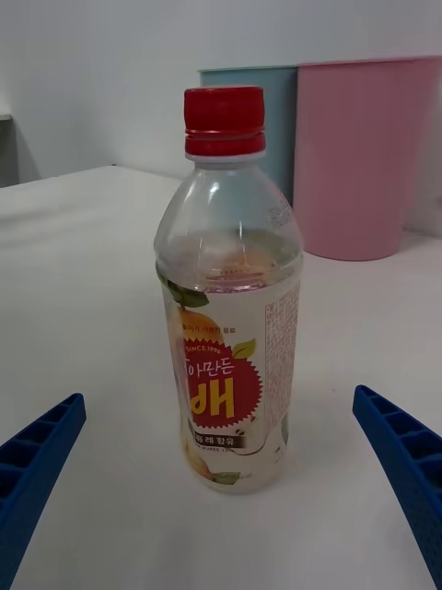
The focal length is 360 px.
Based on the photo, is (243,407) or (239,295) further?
(243,407)

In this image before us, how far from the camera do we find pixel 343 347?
325mm

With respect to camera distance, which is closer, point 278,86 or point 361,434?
point 361,434

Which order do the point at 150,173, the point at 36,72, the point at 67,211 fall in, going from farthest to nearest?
1. the point at 36,72
2. the point at 150,173
3. the point at 67,211

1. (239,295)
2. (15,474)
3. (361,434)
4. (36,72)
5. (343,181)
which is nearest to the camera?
(15,474)

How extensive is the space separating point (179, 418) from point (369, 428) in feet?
0.55

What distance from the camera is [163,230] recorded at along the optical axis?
0.501ft

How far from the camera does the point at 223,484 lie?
0.681 feet

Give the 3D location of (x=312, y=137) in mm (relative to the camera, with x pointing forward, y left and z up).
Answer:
(426, -113, 189)

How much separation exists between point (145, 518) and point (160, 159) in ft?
2.75

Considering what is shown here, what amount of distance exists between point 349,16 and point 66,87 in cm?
87.6

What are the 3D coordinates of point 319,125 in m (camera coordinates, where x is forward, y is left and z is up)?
(0.413, -0.117, 0.197)

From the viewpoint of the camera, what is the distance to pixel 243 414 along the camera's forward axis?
18.0 cm

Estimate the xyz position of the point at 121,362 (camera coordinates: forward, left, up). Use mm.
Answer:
(319, 85, -57)

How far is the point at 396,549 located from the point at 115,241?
1.638 ft

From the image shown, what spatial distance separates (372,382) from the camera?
28.6cm

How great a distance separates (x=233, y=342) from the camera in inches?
6.16

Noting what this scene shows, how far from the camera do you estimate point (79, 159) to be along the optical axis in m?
1.18

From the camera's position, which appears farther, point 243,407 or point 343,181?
point 343,181

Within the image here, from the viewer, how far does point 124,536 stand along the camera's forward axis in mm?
196

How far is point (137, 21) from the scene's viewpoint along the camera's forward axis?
0.76 meters

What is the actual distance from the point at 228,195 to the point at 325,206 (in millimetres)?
348

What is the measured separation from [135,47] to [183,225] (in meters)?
0.85
